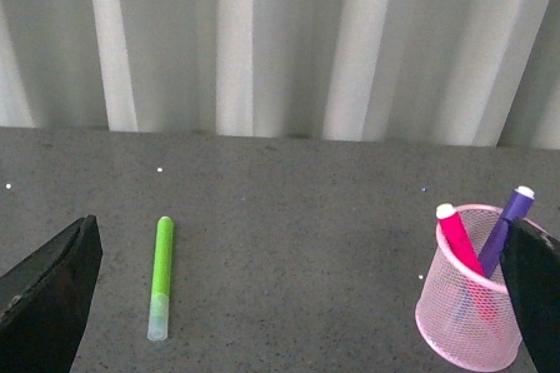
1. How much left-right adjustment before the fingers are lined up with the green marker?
left 8.9 centimetres
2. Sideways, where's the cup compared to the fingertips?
right 15.0 centimetres
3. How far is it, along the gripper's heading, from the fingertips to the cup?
17.4 centimetres
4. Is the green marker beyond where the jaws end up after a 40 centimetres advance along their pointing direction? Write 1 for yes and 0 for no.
0
